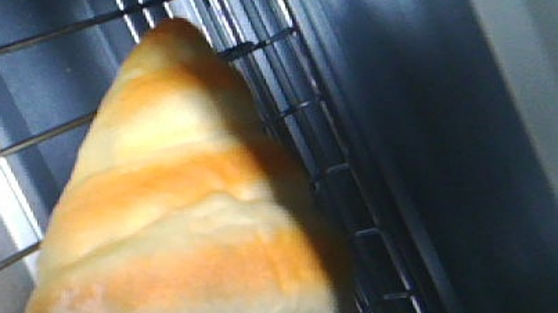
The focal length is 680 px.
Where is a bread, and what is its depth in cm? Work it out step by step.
Pixel: (191, 280)
Opposite edges: (39, 269), (344, 289)
Apparent size = √((344 − 39)² + (289 − 269)²) = 306 px
Actual size ≈ 6.3 cm
Distance = focal length × actual size / apparent size = 680 × 6.3 / 306 = 14.0 cm
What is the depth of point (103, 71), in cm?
23.2
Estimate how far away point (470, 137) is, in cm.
28.2
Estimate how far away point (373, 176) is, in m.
0.315
